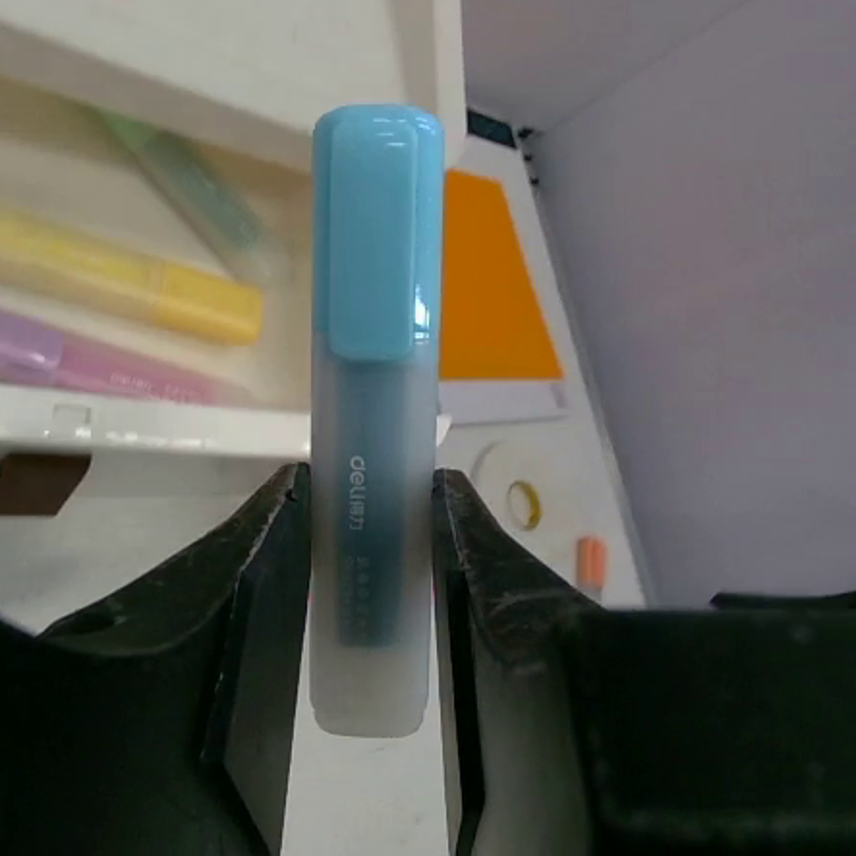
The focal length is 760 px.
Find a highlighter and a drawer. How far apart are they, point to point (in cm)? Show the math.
Highlighter: at (373, 373), depth ~ 13.1 cm
Drawer: at (29, 412), depth ~ 18.2 cm
Gap across the image ~ 8.5 cm
Depth gap = 18.2 - 13.1 = 5.1 cm
Distance = sqrt(gap across the image**2 + depth gap**2) = sqrt(8.5**2 + 5.1**2) = 9.9 cm
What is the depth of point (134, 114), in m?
0.216
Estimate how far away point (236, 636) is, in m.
0.077
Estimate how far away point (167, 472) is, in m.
0.228
